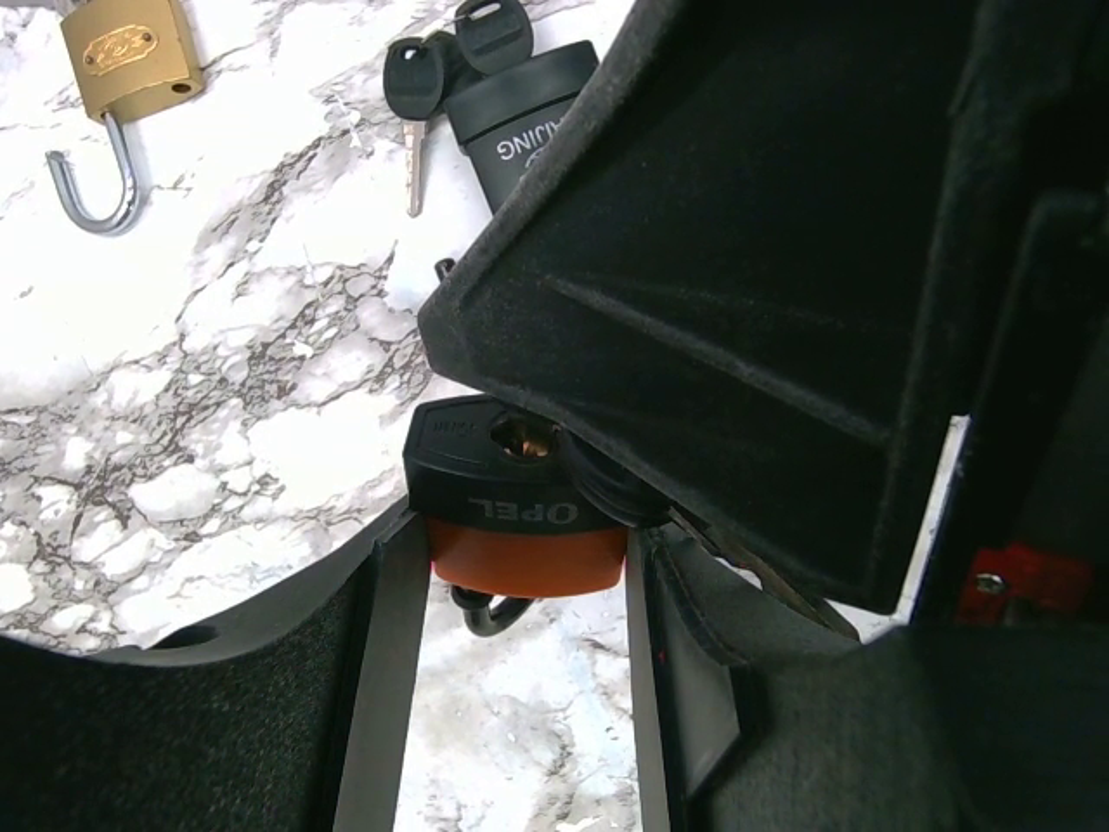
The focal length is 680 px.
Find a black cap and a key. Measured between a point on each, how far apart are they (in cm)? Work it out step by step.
Black cap: pixel (551, 77), depth ≈ 23.2 cm
Key: pixel (494, 33), depth ≈ 24.0 cm
Difference across the image ≈ 2.8 cm
Depth difference = 24.0 − 23.2 = 0.8 cm
Straight-line distance = √(difference across the image² + depth difference²) = √(2.8² + 0.8²) = 2.9 cm
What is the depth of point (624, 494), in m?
0.123
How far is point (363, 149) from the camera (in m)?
0.270
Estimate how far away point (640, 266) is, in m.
0.078
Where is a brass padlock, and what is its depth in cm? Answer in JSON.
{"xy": [132, 51], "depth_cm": 26.1}
